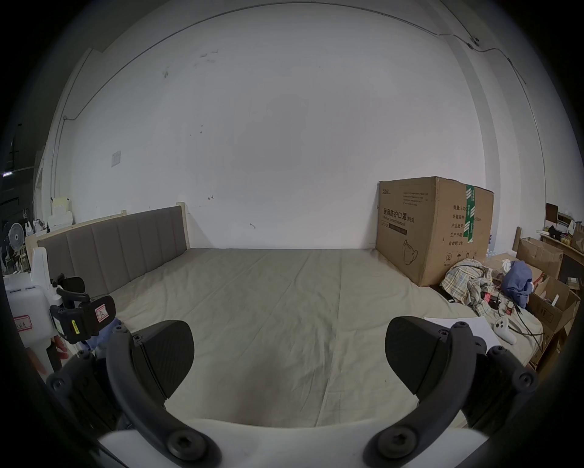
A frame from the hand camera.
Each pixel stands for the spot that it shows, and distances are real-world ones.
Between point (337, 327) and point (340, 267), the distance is 47 cm.
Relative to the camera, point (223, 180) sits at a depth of 119 cm.
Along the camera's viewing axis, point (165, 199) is 126 cm out.
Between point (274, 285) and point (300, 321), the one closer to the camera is point (300, 321).
